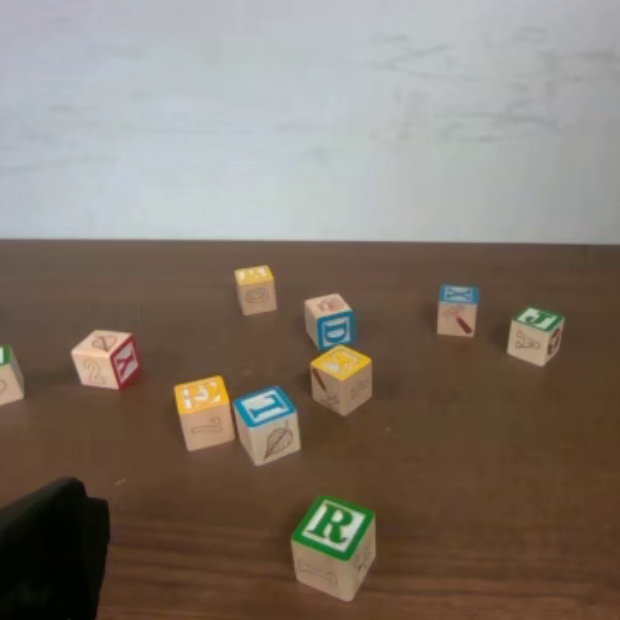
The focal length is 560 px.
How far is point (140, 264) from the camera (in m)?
0.58
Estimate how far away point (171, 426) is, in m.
0.36
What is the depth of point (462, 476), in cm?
32.4
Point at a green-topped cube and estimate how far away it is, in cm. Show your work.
Pixel: (333, 534)
Opposite edges: (315, 588), (352, 502)
Size in the image = √((352 - 315)² + (588 - 502)²) = 94 px
Real size ≈ 4.2 cm
Distance from the camera = focal length × real size / size in the image = 560 × 4.2 / 94 = 25.0 cm
